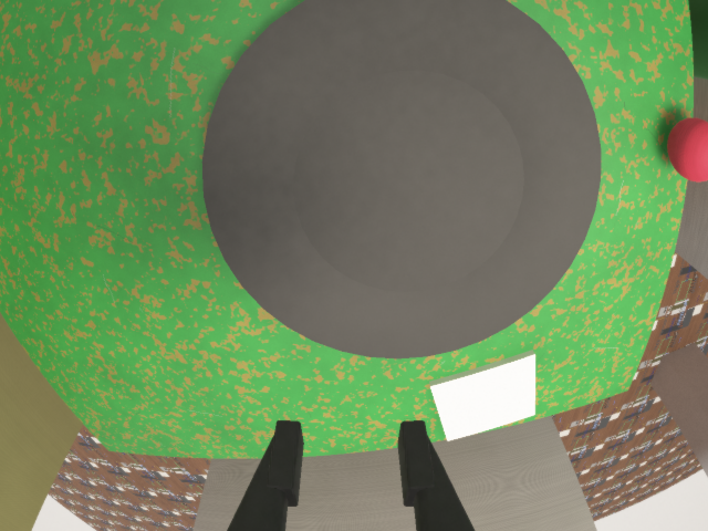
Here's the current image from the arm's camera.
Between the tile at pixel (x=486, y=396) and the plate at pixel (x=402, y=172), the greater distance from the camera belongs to the tile.
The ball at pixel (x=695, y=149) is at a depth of 15.1 cm.
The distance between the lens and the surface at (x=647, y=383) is 165.0 cm.
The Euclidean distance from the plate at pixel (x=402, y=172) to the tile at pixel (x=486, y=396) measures 20.5 cm.
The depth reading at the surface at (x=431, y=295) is 23.5 cm.
